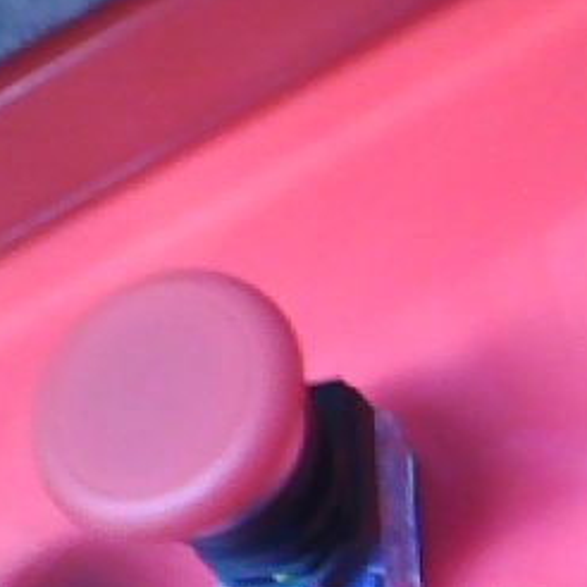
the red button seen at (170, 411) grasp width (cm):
3.6
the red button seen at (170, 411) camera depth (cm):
14.9
